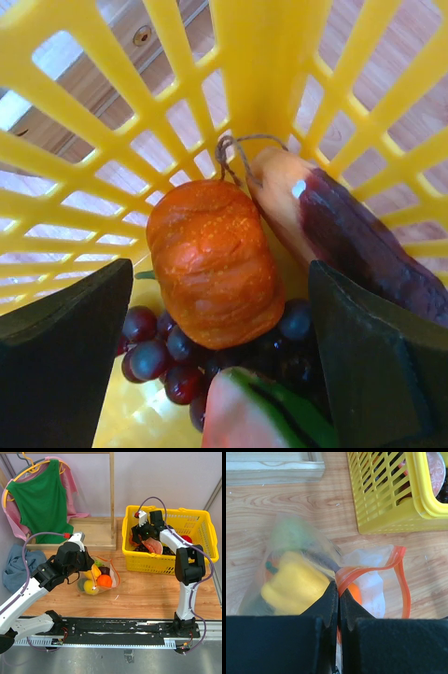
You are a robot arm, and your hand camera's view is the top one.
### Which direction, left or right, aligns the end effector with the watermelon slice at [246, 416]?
Right.

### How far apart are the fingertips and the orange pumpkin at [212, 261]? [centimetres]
0.9 cm.

